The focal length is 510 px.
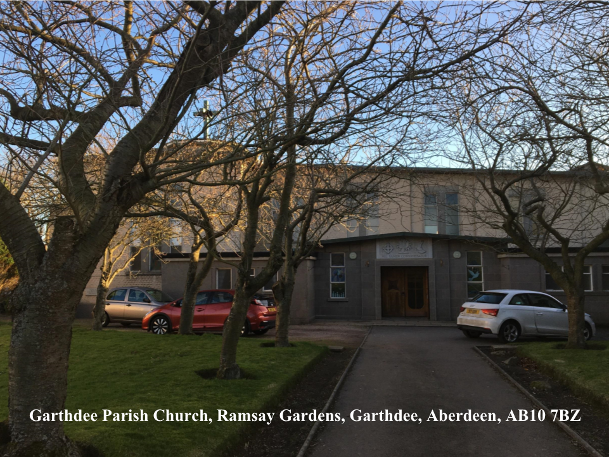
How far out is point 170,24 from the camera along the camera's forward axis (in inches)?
242

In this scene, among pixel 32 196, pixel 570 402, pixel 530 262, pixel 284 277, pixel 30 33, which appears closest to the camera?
pixel 30 33

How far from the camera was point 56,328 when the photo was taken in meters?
4.61

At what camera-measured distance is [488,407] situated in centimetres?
784

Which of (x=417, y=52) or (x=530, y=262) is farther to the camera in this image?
(x=530, y=262)

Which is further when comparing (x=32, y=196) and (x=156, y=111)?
(x=32, y=196)

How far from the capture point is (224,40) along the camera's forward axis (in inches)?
252

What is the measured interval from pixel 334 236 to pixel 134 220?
517 inches

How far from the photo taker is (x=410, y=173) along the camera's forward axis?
32.1 ft

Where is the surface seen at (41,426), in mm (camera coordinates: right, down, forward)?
(-2293, 1724, 4506)

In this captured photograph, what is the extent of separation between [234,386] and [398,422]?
2.62 meters

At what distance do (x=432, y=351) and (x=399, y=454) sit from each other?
8.39 m

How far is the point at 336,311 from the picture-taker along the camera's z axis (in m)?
24.2

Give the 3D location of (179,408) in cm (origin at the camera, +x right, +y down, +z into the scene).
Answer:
(-164, 235, 673)

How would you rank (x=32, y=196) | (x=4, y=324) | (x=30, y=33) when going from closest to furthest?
(x=30, y=33) → (x=32, y=196) → (x=4, y=324)

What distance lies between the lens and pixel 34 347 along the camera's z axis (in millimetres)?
4506

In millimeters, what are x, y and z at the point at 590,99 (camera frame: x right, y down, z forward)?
(4298, -1944, 7695)

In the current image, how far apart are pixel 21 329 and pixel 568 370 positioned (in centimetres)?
923

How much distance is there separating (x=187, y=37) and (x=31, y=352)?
383cm

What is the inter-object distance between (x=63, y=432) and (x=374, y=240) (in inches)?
791

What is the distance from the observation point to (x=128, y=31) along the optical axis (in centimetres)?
681

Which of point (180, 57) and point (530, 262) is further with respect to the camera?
point (530, 262)

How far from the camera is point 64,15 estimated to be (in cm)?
564
